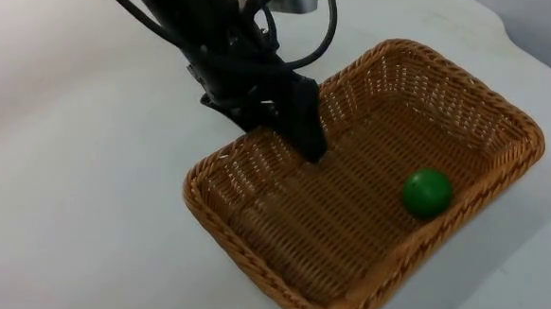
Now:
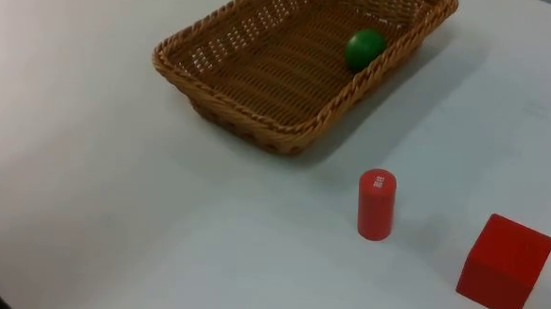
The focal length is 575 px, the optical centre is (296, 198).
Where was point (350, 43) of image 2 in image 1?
[410, 183]
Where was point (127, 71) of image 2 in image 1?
[158, 162]
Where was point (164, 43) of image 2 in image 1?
[199, 167]
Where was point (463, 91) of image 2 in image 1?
[533, 248]
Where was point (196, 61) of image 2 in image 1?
[233, 181]
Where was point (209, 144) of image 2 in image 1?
[236, 282]
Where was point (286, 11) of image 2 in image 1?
[342, 114]
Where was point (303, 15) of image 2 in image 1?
[361, 115]
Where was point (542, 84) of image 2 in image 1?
out of view
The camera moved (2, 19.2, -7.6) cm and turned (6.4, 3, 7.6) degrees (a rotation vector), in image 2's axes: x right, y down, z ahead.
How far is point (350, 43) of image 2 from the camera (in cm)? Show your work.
Same point in image 1: (410, 183)
Lens distortion: small
Corrected for the turn = (410, 183) rotated by (-6.4, -3, -7.6) degrees = (381, 234)
Parallax in y = 234 - 43 = 191 px
Pixels from centre = 234 - 198 = 36 px
Depth = (focal length * move down - pixels from centre * move ahead) / parallax = (575 * 19.2 - 36 * (-7.6)) / 191 = (11040 - (-273.6)) / 191 = 11313.6 / 191 = 59.2 cm
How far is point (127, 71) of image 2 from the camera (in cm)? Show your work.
Same point in image 1: (158, 162)
Lens distortion: small
Corrected for the turn = (158, 162) rotated by (-6.4, -3, -7.6) degrees = (126, 247)
Parallax in y = 247 - 71 = 176 px
Pixels from centre = 247 - 198 = 49 px
Depth = (focal length * move down - pixels from centre * move ahead) / parallax = (575 * 19.2 - 49 * (-7.6)) / 176 = (11040 - (-372.4)) / 176 = 11412.4 / 176 = 64.8 cm
